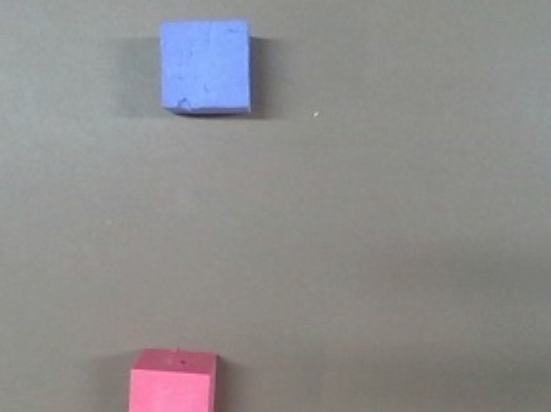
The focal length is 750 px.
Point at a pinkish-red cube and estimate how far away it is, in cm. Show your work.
Pixel: (172, 380)
Opposite edges: (129, 395), (212, 401)
Span in pixels = sqrt((212 - 129)**2 + (401 - 395)**2) = 83 px
True span ~ 6.2 cm
Depth = focal length * true span / span in pixels = 750 * 6.2 / 83 = 56.0 cm
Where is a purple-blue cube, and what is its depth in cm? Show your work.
Pixel: (207, 54)
Opposite edges: (204, 22), (207, 115)
Span in pixels = sqrt((207 - 204)**2 + (115 - 22)**2) = 93 px
True span ~ 6.3 cm
Depth = focal length * true span / span in pixels = 750 * 6.3 / 93 = 50.8 cm
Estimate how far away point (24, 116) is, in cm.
58.3
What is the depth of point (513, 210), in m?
0.58
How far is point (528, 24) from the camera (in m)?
0.56
